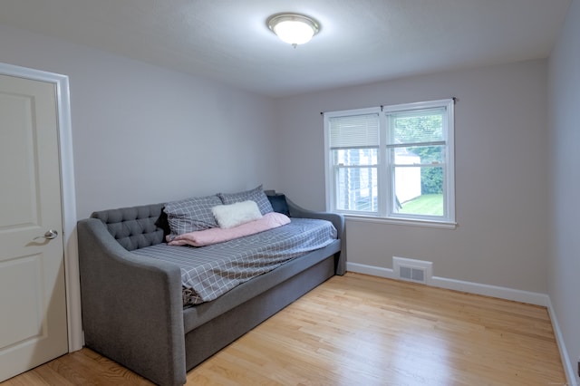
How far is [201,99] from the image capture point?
364 cm

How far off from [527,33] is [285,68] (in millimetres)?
1971

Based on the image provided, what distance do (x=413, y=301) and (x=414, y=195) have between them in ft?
3.88

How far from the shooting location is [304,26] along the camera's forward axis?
89.9 inches

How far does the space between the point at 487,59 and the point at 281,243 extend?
8.27 feet

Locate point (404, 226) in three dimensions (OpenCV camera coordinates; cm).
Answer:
(130, 38, 389)

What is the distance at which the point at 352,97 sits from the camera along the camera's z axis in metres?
4.17

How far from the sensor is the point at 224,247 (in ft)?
9.18

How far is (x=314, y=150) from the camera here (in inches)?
177

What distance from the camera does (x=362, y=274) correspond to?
13.8 feet

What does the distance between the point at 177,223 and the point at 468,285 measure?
298 cm

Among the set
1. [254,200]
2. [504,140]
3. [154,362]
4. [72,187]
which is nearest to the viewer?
[154,362]

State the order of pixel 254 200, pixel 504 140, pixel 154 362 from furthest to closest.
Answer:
1. pixel 254 200
2. pixel 504 140
3. pixel 154 362

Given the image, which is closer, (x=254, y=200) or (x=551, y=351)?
(x=551, y=351)

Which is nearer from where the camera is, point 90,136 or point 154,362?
point 154,362

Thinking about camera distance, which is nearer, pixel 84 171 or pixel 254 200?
pixel 84 171

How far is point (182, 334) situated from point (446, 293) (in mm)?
2717

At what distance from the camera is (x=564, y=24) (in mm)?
2314

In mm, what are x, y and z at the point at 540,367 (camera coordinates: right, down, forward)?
(1619, 1127, 2217)

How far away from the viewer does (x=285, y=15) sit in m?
2.19

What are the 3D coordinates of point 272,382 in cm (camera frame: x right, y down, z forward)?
(-11, 117, 212)

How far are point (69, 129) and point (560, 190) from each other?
3599 millimetres

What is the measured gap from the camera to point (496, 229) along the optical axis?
11.1 feet
